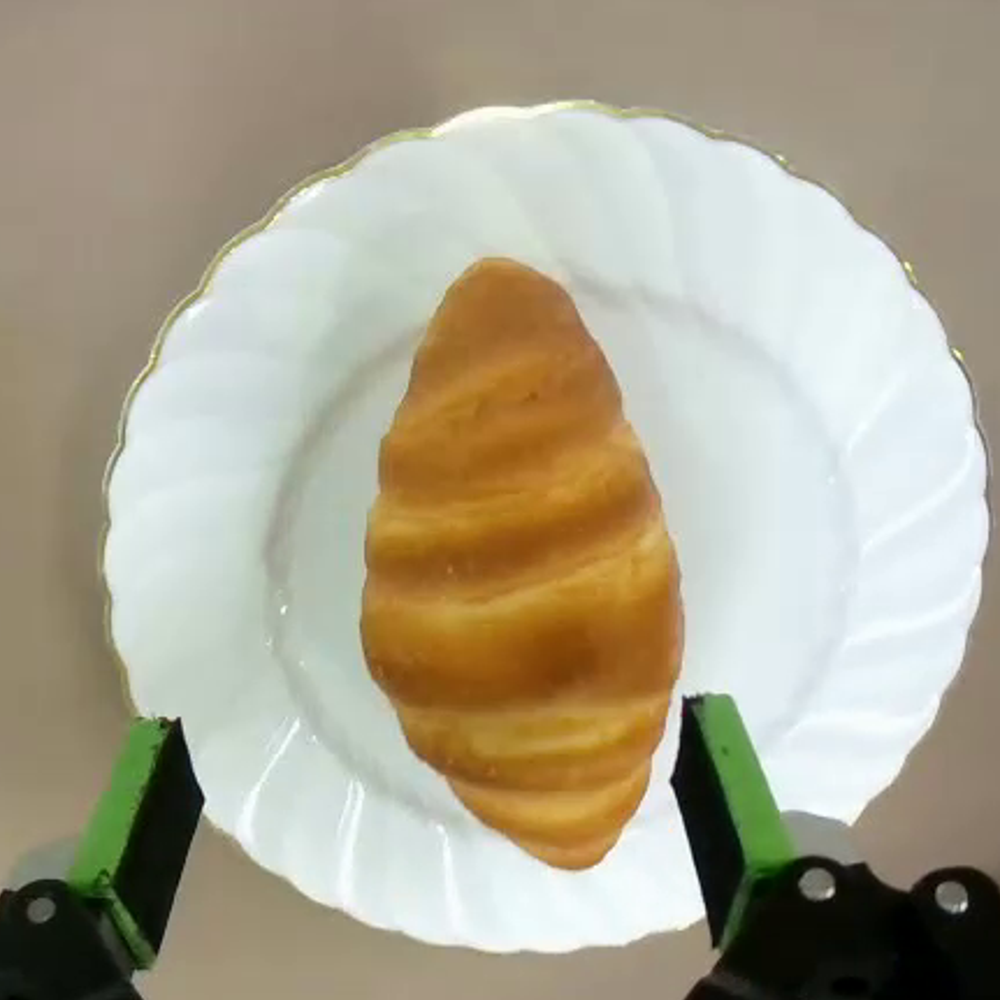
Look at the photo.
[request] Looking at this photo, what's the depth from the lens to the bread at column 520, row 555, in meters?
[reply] The depth is 0.154 meters.
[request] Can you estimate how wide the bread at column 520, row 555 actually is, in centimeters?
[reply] About 6.3 centimeters.
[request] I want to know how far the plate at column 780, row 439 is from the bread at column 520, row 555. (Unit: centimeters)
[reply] It's about 7.5 centimeters.
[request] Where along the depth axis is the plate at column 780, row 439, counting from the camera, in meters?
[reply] Roughly 0.180 meters from the viewpoint.
